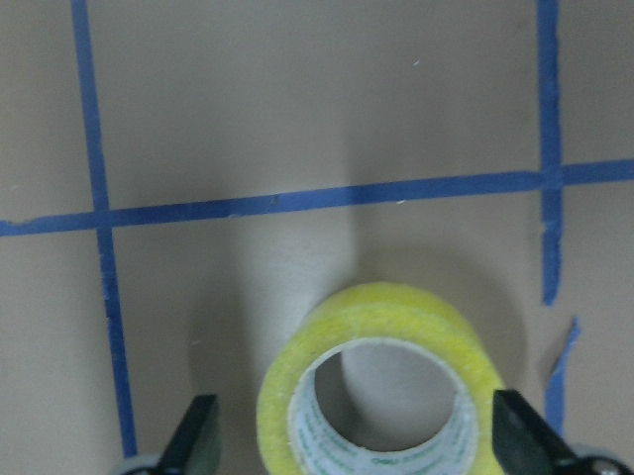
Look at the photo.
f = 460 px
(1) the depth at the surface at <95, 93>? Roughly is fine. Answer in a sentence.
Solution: The camera is 25 centimeters from the surface at <95, 93>.
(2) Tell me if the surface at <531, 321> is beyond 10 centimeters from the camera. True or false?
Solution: true
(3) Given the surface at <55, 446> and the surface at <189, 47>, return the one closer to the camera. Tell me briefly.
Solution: Should be the surface at <189, 47>.
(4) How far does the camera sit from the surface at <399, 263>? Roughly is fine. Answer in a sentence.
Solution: I'd estimate 24 centimeters.
